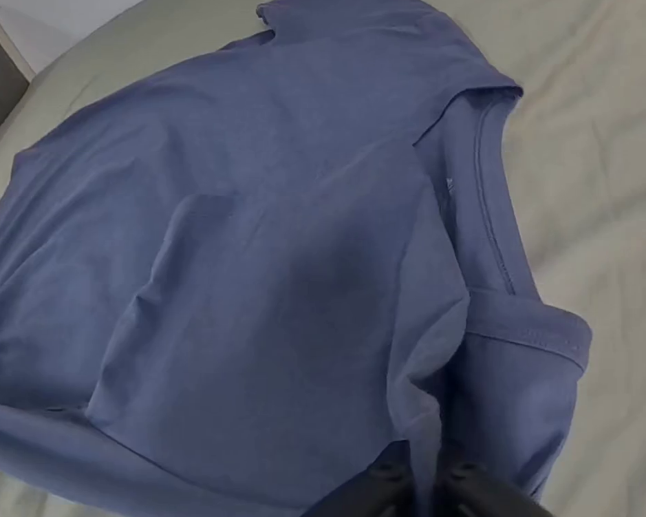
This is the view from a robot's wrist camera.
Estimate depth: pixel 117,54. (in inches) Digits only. 24.3
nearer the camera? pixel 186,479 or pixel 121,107 pixel 186,479
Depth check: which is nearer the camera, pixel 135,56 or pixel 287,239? pixel 287,239
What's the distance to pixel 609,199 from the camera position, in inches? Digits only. 7.0
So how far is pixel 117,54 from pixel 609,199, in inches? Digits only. 30.9
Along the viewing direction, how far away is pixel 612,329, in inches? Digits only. 5.7
